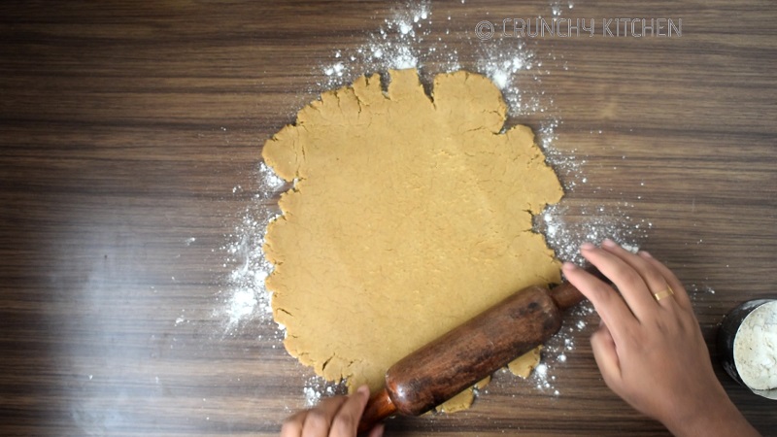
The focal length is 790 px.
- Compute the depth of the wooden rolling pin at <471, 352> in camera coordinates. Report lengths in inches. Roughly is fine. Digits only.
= 29
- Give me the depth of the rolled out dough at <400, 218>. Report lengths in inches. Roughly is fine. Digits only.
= 32
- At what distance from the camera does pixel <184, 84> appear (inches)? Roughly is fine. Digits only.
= 33
